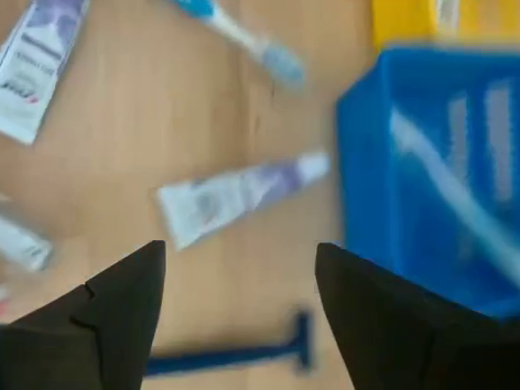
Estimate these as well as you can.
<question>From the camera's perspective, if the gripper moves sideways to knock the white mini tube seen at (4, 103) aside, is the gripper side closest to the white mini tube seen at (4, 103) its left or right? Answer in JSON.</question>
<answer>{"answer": "left"}</answer>
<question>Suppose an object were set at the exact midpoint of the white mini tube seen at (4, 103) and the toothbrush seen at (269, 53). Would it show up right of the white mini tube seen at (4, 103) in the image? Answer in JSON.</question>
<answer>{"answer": "yes"}</answer>
